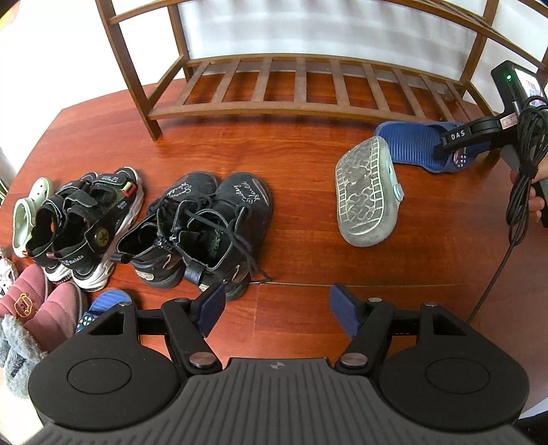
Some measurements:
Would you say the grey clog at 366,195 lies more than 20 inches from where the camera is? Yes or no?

No

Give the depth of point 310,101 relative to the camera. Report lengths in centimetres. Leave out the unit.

45.8

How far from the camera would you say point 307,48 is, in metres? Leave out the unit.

0.460

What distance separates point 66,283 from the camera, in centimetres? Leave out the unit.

25.6

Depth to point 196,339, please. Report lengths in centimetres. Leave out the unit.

7.0

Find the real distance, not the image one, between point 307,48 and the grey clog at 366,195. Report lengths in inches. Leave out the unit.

15.7

